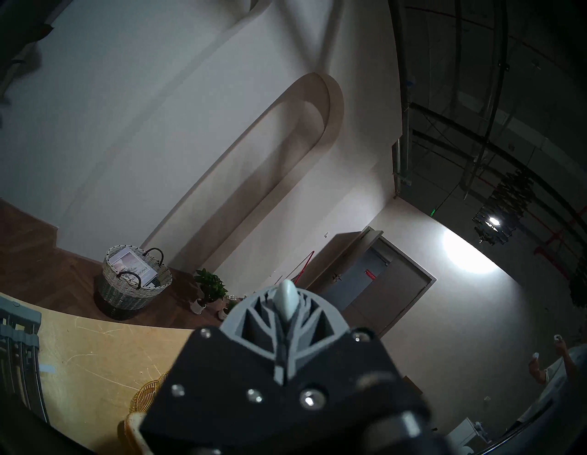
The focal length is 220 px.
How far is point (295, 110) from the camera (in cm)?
186.4
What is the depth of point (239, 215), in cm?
218.2
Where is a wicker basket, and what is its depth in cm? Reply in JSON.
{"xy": [127, 297], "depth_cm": 109.3}
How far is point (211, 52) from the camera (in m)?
1.095
